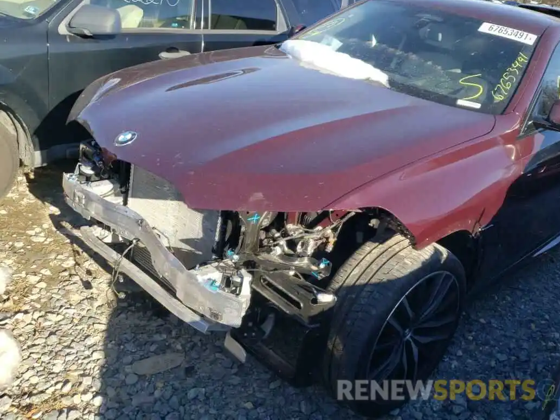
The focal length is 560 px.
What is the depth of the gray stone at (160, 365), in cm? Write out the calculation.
Edge pixels: (130, 370), (184, 356)
Actual size ≈ 27.2 cm
Apparent size = sqrt((184 - 130)^2 + (370 - 356)^2) = 56 px
Depth = focal length * actual size / apparent size = 560 * 27.2 / 56 = 272.0 cm
